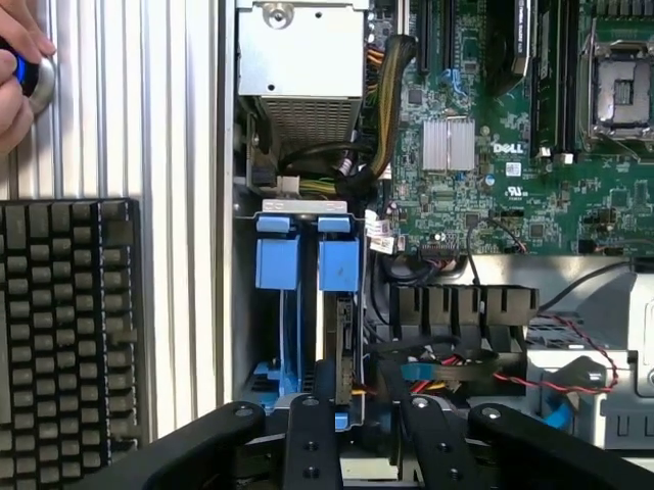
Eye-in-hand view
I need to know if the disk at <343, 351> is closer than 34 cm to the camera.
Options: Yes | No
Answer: Yes
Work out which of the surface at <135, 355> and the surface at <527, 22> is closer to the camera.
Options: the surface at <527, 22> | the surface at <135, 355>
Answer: the surface at <527, 22>
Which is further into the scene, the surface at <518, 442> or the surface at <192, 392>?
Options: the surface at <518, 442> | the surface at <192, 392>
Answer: the surface at <192, 392>
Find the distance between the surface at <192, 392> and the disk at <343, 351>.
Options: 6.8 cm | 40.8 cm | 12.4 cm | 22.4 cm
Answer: 22.4 cm
